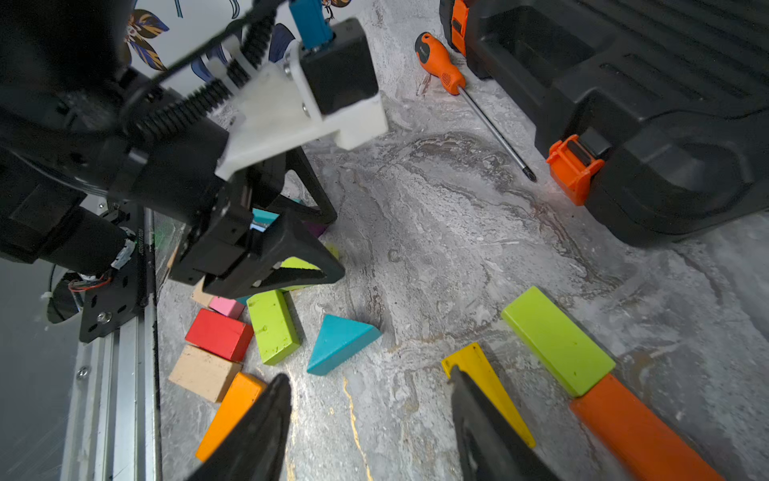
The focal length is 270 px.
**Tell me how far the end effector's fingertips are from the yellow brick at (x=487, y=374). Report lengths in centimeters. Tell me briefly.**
Estimated at 11.6 cm.

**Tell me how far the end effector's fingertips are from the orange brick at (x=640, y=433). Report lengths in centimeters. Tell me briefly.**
Estimated at 16.2 cm.

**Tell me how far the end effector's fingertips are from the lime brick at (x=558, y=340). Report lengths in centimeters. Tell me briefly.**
Estimated at 14.6 cm.

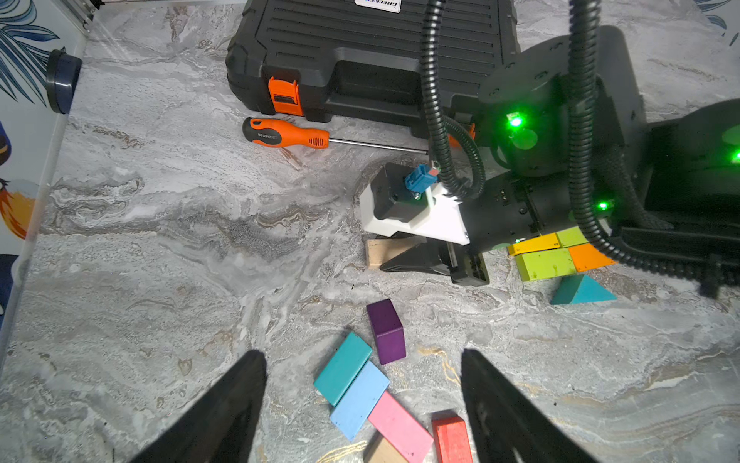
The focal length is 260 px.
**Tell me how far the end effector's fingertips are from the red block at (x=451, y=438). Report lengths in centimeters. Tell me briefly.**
Estimated at 22.9 cm.

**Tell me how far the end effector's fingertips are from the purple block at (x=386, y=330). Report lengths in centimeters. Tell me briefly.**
Estimated at 17.9 cm.

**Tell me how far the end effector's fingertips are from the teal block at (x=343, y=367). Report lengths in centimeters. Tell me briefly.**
Estimated at 19.0 cm.

